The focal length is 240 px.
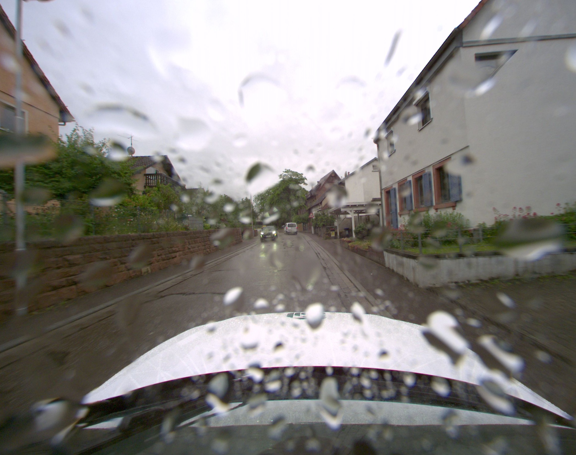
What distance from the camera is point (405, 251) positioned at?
582cm

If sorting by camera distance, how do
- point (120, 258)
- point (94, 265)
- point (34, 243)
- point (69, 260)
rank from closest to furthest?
point (34, 243)
point (69, 260)
point (94, 265)
point (120, 258)

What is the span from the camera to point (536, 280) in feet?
14.3

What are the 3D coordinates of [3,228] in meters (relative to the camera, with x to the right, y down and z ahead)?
(-6.48, 0.03, 5.87)

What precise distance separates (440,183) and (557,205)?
322 centimetres

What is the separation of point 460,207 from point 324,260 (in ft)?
17.2

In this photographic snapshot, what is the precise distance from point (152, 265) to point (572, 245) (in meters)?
12.1

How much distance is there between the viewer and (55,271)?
5681mm

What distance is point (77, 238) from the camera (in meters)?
6.32

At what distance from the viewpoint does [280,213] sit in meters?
69.4

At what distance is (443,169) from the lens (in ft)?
27.7

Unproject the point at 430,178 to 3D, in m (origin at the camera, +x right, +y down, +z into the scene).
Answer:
(5.65, -1.91, 8.94)

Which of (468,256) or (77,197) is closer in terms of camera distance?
(468,256)

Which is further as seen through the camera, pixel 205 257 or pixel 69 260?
pixel 205 257

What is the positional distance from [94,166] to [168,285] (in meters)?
5.14

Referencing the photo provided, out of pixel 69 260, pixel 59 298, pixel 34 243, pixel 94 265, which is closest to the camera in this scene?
pixel 34 243

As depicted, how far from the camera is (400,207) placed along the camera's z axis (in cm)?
1199

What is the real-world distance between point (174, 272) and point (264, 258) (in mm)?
3751

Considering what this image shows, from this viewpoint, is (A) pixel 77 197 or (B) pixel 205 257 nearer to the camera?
(A) pixel 77 197

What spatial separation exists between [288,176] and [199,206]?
147 feet

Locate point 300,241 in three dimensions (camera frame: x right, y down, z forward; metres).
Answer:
(1.14, 1.22, 20.21)

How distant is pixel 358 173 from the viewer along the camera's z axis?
84.1 feet

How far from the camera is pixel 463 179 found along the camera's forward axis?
7175mm
